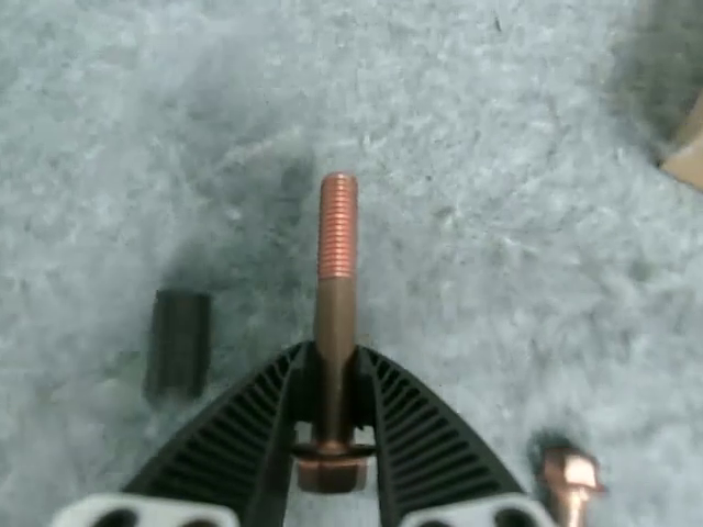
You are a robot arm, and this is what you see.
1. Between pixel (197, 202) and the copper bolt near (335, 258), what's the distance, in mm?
80
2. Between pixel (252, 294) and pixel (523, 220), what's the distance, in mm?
98
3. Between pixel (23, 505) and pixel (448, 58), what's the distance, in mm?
219
